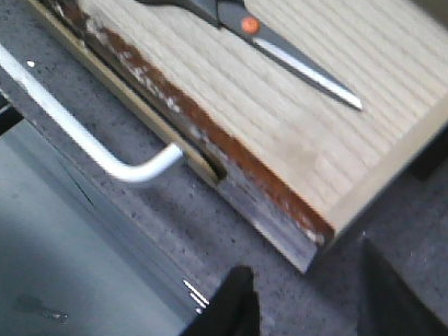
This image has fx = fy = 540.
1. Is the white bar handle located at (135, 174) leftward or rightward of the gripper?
left
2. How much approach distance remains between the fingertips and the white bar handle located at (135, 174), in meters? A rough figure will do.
0.12m
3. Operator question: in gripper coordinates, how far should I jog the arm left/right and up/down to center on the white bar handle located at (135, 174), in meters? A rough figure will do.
left 0.08m, then down 0.02m
